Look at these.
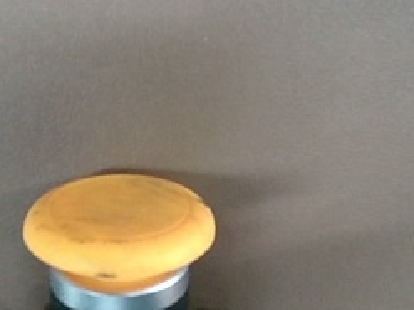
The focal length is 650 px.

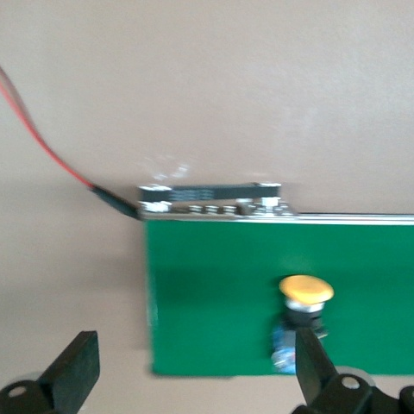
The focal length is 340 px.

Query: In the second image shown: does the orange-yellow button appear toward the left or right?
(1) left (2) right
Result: (2) right
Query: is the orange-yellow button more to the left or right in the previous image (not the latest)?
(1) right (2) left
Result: (2) left
